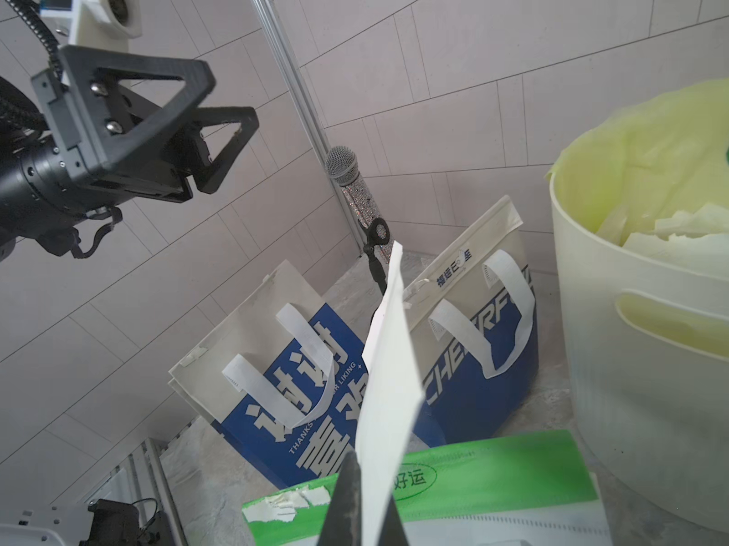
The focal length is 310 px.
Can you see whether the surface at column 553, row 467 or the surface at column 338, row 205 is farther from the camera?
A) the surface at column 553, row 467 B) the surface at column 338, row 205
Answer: B
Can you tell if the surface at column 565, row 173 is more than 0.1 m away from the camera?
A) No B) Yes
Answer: B
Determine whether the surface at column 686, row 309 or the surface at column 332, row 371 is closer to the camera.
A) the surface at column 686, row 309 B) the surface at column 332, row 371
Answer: A
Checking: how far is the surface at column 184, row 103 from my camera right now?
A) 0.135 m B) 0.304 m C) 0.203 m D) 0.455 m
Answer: C
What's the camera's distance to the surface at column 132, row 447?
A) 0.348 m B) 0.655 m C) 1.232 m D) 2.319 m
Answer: B
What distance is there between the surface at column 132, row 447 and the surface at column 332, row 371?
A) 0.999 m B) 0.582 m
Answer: B
